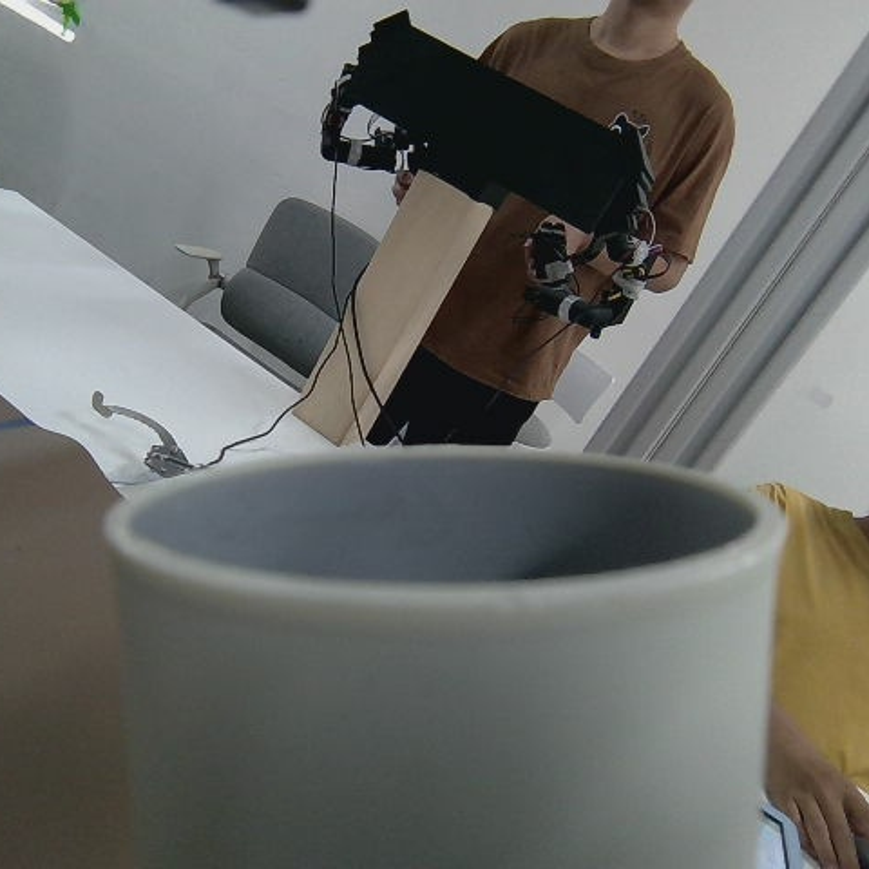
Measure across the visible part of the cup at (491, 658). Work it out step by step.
Real span ≈ 9.1 cm
Opposite edges: (125, 658), (768, 658)
Span in the image = 768 − 125 = 643 px
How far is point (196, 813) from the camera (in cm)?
11.2
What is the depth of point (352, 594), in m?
0.100
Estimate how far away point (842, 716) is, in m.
1.125
